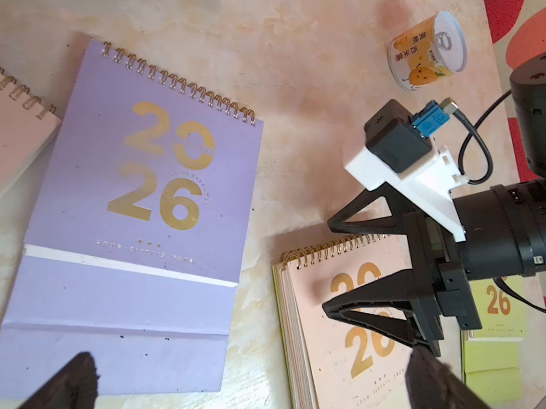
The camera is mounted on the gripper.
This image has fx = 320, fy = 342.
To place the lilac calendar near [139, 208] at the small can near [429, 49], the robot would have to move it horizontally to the right in the image.
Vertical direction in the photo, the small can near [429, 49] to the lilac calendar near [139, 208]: down.
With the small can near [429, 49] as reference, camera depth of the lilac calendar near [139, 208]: closer.
